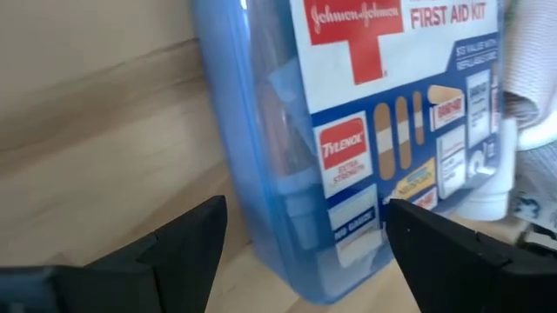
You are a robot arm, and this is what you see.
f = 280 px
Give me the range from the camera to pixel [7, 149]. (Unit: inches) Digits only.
3.2
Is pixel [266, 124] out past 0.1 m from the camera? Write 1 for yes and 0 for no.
0
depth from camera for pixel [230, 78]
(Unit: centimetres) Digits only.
9.1
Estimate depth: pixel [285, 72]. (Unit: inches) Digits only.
3.1
